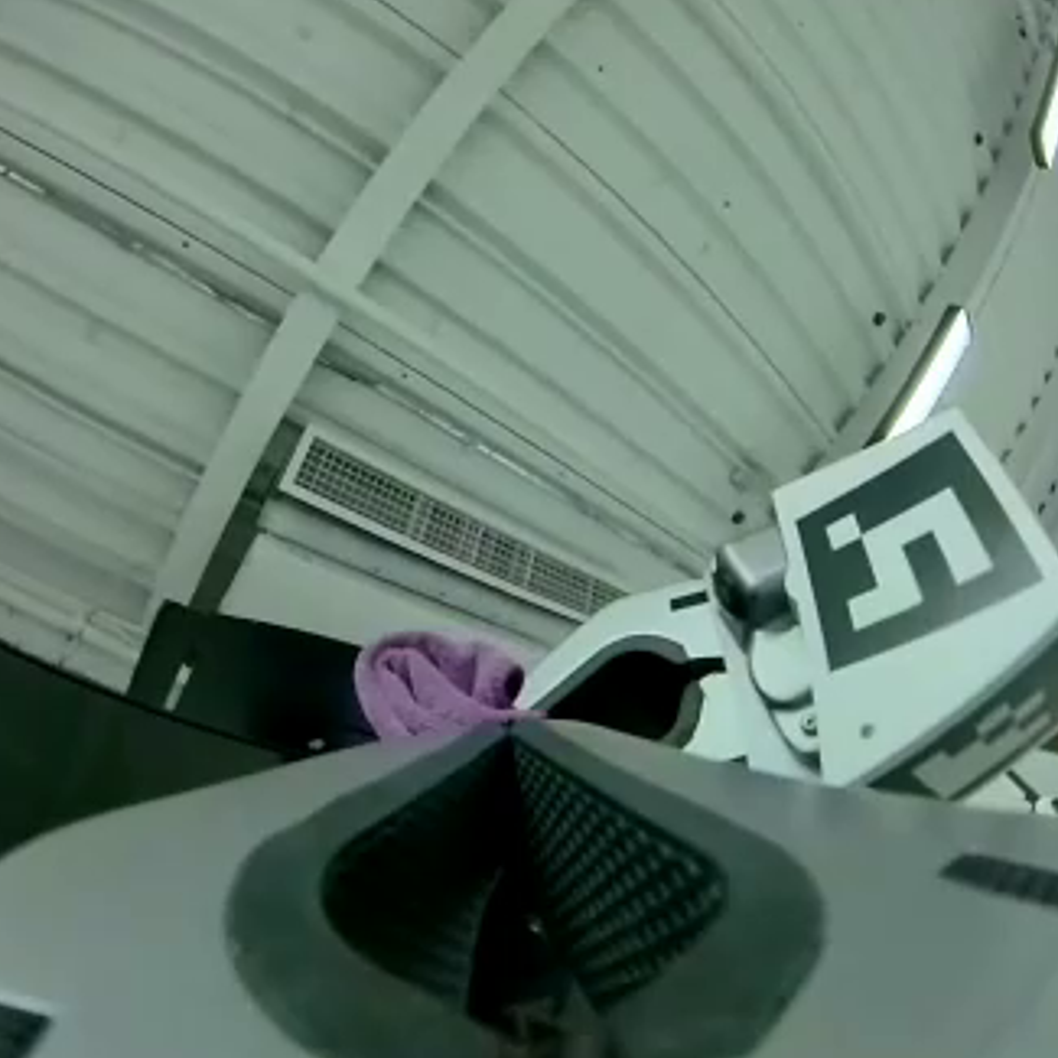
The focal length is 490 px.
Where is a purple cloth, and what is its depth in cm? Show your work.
Pixel: (418, 682)
Endpoints: (359, 692), (524, 667)
Size in the image = sqrt((524 - 359)**2 + (692 - 667)**2) = 167 px
Actual size ~ 5.4 cm
Depth = focal length * actual size / size in the image = 490 * 5.4 / 167 = 15.8 cm
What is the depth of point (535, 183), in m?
1.140
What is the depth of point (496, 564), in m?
1.260
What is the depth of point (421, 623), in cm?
122.1
